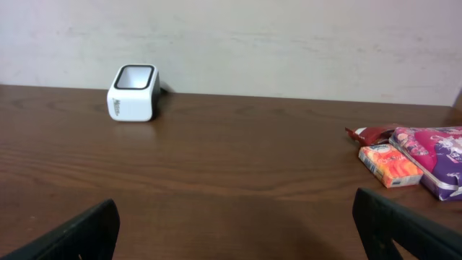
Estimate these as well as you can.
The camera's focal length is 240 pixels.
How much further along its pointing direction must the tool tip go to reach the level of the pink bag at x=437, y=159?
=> Around 210 mm
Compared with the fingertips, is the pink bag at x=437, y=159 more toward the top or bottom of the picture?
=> Top
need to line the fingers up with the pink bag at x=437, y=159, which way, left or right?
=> Right
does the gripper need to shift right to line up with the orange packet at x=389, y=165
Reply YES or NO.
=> YES
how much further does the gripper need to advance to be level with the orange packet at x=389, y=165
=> Around 226 mm
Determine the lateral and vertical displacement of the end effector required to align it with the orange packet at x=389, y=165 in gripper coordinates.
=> Right: 240 mm, down: 123 mm
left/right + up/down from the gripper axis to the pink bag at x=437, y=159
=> Right: 293 mm, down: 104 mm
